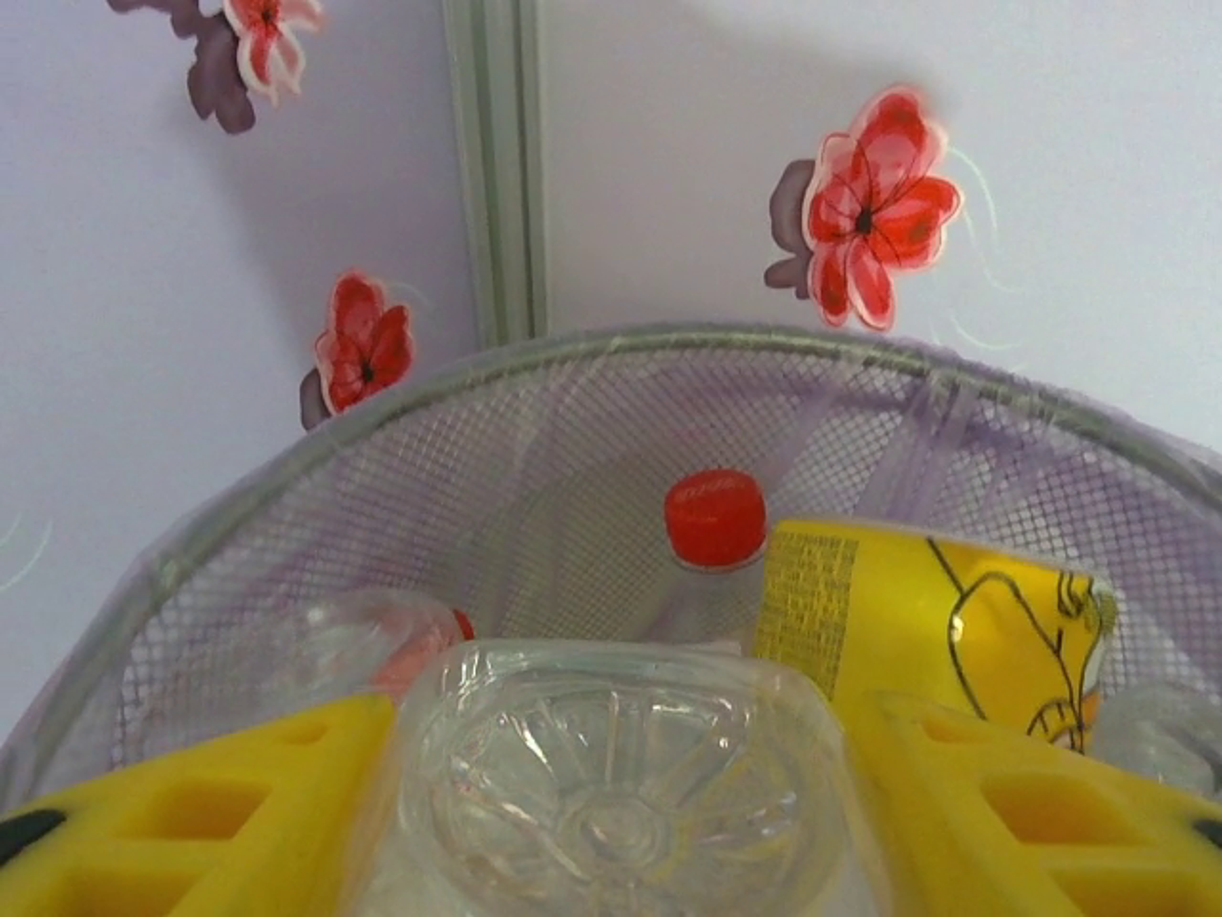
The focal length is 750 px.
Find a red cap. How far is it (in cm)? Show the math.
Position in the image: (715, 511)
Edges: (665, 518), (764, 518)
Size in the image = 764 - 665 = 99 px
Real size ≈ 2.9 cm
Depth = focal length · real size / size in the image = 750 · 2.9 / 99 = 22.0 cm
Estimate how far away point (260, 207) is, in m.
0.327
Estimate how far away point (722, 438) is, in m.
0.222
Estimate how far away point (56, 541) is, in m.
0.300
